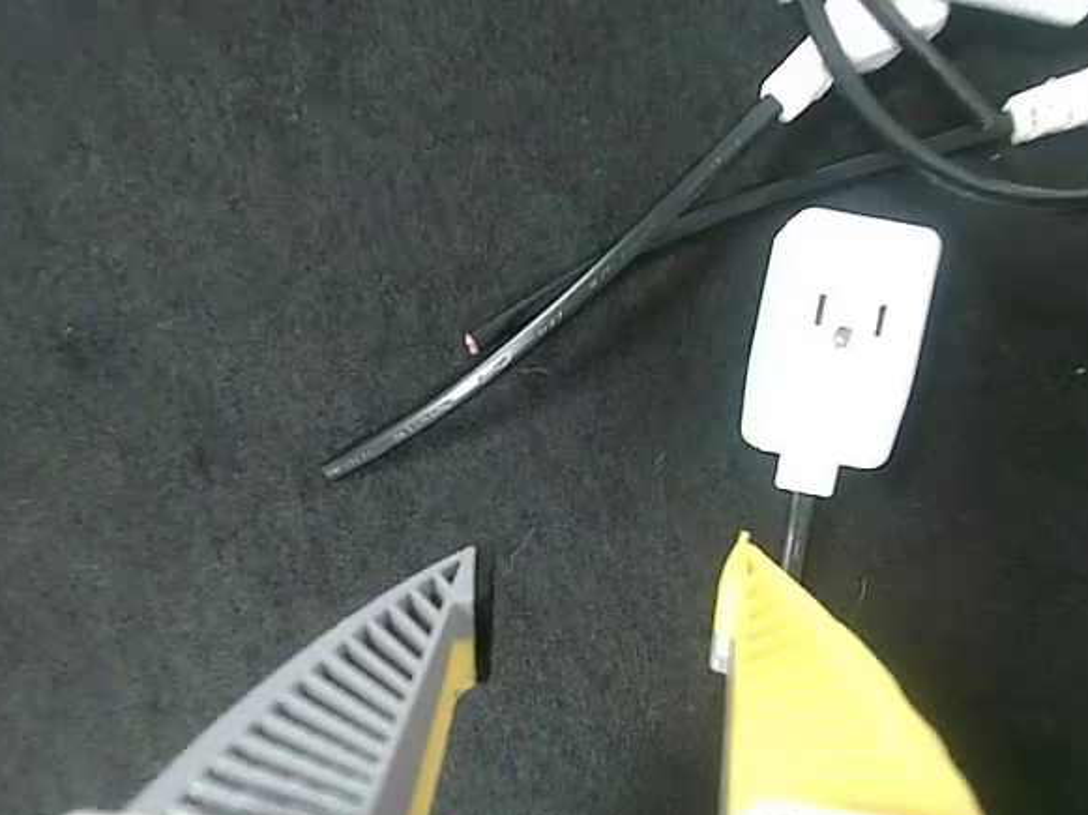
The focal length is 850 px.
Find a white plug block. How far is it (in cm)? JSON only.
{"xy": [849, 289], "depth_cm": 17.0}
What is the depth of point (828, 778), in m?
0.084
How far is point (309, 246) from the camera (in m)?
0.197
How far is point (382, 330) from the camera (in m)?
0.196
